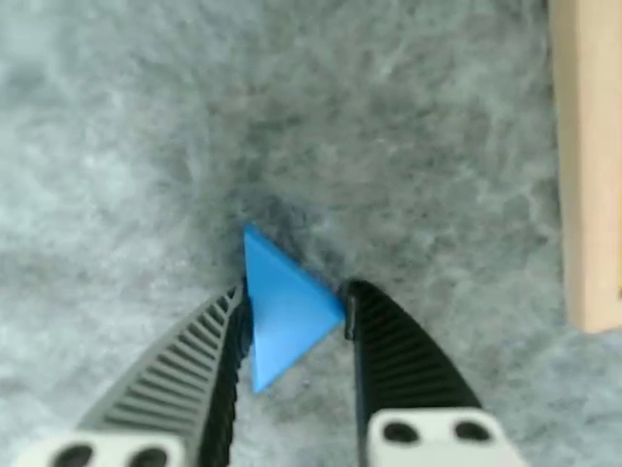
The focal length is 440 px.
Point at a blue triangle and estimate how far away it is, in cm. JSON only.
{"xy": [287, 311], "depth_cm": 12.1}
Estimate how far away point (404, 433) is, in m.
0.076
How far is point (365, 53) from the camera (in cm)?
9.9
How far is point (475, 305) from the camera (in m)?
0.130
